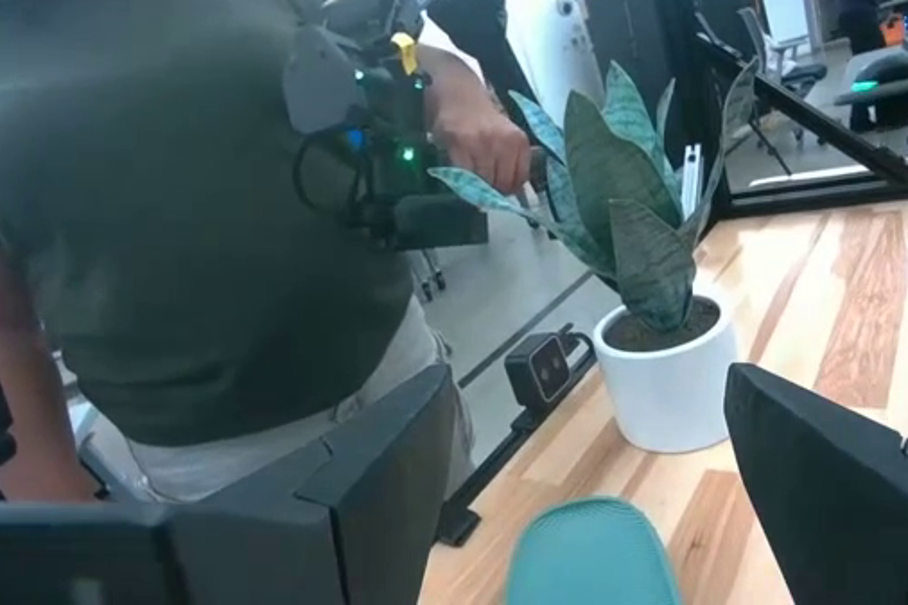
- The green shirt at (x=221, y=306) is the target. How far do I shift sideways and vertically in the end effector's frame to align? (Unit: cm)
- 24.4 cm to the left, 10.9 cm down.
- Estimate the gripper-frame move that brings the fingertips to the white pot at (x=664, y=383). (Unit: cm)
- 6.8 cm to the right, 12.7 cm down, 22.0 cm forward.
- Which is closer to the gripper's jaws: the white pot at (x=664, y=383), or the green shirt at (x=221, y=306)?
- The white pot.
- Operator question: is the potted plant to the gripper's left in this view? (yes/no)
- No.
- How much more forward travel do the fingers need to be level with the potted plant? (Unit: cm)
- 21.4 cm.
